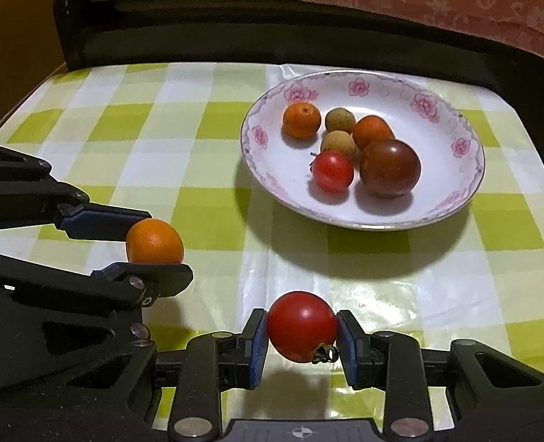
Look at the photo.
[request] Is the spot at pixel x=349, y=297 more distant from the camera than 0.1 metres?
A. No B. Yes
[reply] B
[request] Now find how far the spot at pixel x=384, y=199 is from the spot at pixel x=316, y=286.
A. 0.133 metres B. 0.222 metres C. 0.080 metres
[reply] C
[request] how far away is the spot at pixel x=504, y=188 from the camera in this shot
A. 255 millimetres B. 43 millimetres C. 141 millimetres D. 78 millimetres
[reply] A
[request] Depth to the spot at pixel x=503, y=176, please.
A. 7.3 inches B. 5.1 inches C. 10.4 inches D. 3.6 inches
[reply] C
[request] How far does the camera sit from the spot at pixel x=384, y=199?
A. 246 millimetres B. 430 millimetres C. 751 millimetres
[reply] A
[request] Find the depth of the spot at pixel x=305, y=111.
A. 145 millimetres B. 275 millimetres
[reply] B
